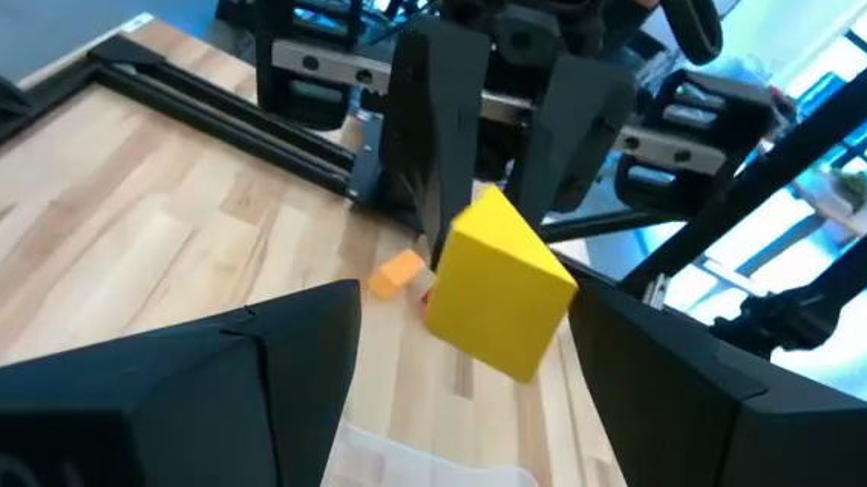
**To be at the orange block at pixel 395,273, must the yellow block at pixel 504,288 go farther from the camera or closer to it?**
Farther

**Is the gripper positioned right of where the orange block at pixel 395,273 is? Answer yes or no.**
Yes

